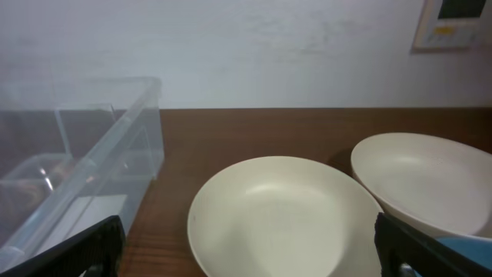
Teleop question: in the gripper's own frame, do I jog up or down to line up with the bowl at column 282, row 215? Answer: In the gripper frame, the vertical direction toward the bowl at column 282, row 215 is down.
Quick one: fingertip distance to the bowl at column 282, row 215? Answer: 237 mm.
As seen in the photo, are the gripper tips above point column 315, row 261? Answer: Yes.
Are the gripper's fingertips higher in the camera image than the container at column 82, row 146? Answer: No.
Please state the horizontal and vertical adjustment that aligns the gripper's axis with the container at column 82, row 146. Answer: Aligning the claw with the container at column 82, row 146 in the gripper's frame takes 284 mm to the left and 123 mm down.
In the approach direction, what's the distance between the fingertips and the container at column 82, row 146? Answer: Estimated 314 mm.
